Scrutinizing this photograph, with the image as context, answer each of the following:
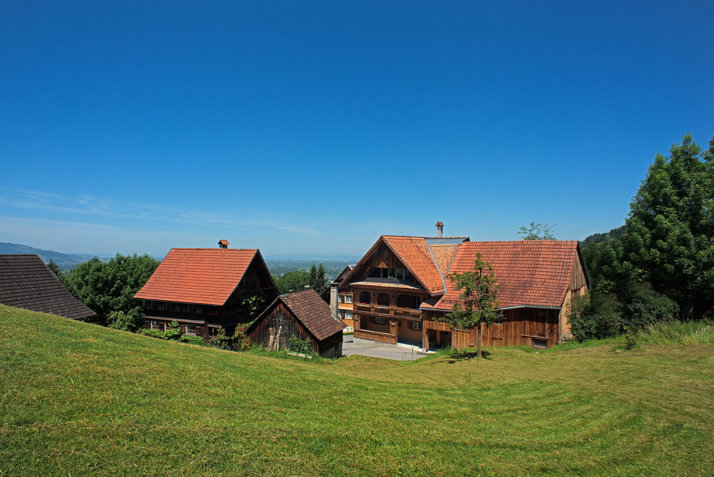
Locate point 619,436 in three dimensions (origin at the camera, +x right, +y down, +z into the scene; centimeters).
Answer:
(595, 447, 773)

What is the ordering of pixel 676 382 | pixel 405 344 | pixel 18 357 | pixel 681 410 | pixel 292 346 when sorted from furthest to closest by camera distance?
pixel 405 344
pixel 292 346
pixel 676 382
pixel 681 410
pixel 18 357

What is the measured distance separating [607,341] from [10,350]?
2553cm

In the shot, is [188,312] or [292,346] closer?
[292,346]

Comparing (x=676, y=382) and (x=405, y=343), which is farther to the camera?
(x=405, y=343)

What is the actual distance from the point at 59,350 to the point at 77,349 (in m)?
0.40

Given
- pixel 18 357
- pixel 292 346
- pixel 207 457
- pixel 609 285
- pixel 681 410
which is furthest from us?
pixel 609 285

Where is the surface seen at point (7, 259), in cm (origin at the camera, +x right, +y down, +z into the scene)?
(-2051, 123, 2003)

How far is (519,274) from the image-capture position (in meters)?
24.9

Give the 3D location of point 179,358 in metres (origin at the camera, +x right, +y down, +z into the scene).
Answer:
(-5.47, 3.70, 10.55)

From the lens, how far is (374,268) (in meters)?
31.6

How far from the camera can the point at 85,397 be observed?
20.4 ft

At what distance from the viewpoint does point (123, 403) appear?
20.7ft

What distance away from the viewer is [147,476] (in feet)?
15.2

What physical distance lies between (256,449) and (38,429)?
3.22 metres

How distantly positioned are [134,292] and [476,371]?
108ft

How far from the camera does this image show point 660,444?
7.34 meters

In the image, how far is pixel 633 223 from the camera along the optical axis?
22.9 metres

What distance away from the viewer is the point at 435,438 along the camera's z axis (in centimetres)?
708

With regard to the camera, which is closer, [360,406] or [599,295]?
[360,406]

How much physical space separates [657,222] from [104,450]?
92.0 feet

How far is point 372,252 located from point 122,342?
73.7 ft

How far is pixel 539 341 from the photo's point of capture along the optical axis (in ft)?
71.7
